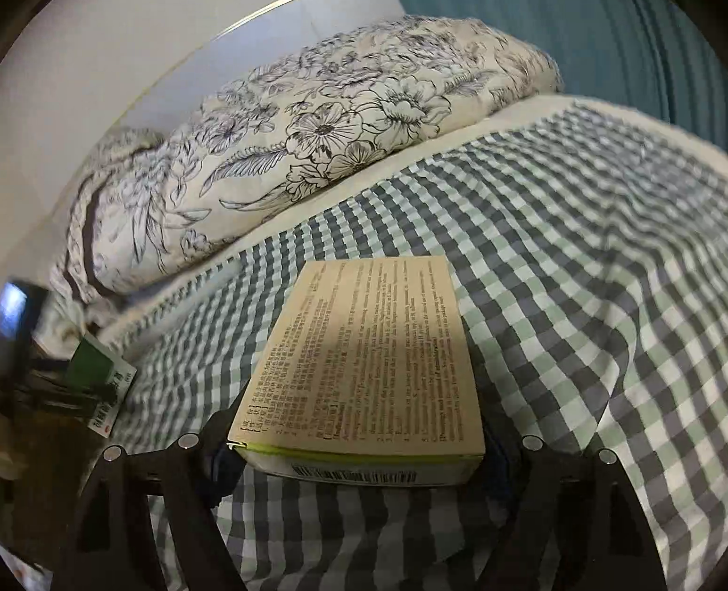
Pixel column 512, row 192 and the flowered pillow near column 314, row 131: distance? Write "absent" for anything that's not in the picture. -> Just about 11 in.
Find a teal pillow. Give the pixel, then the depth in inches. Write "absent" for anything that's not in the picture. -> absent
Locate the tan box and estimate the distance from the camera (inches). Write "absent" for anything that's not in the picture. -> column 365, row 361, 4 in
